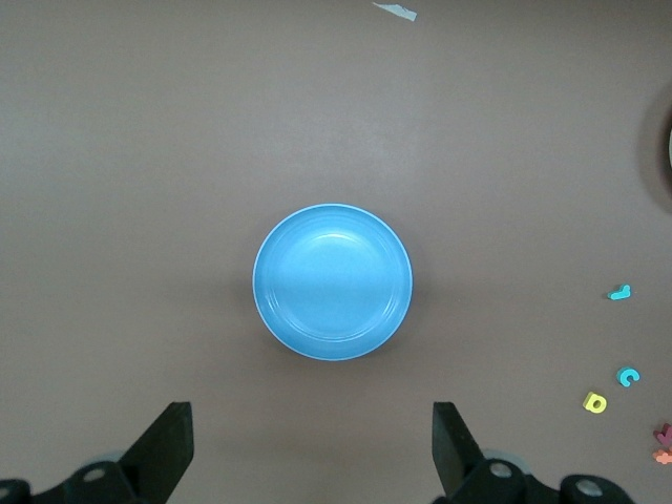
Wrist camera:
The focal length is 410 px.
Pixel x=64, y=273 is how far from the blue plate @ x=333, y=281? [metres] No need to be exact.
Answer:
0.35 metres
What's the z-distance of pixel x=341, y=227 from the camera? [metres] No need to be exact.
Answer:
0.51 metres
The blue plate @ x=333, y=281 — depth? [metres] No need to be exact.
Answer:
0.52 metres
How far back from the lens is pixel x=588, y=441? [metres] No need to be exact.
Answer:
0.55 metres
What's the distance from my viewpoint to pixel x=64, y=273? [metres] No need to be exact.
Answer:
0.53 metres
